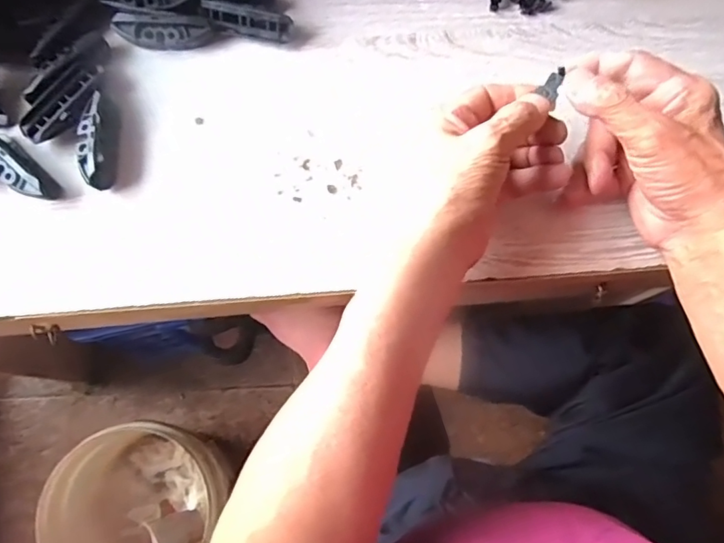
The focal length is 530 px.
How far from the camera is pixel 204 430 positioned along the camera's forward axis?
1059 mm

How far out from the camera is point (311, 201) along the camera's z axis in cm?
38.2

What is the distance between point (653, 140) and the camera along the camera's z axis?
296 millimetres

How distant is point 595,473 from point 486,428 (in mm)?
545

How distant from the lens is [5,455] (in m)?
1.06

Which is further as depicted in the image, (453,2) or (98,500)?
(98,500)

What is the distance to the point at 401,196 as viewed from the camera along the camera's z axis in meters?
0.38

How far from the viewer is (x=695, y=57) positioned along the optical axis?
414 mm

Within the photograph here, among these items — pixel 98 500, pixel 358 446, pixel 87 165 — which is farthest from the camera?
pixel 98 500

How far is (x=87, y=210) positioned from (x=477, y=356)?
0.38 m

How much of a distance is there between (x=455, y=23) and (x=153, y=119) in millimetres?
244

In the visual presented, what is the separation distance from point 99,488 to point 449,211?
2.911 ft

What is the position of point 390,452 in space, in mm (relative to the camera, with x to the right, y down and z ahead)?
(17, 108, 314)

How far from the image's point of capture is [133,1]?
1.297 feet

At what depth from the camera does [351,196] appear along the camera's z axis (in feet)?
1.26

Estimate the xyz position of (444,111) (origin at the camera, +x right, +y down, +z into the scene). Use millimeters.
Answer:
(51, -99, 329)

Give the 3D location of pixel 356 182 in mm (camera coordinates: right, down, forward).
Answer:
(-4, -64, 386)

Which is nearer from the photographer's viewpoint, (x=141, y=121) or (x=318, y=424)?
(x=318, y=424)

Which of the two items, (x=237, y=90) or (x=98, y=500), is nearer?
(x=237, y=90)

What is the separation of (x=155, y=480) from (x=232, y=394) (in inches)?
8.28

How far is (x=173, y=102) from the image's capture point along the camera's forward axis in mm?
399

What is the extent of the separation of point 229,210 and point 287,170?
5.1 cm

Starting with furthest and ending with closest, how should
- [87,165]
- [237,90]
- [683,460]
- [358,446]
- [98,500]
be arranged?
[98,500] → [683,460] → [237,90] → [87,165] → [358,446]
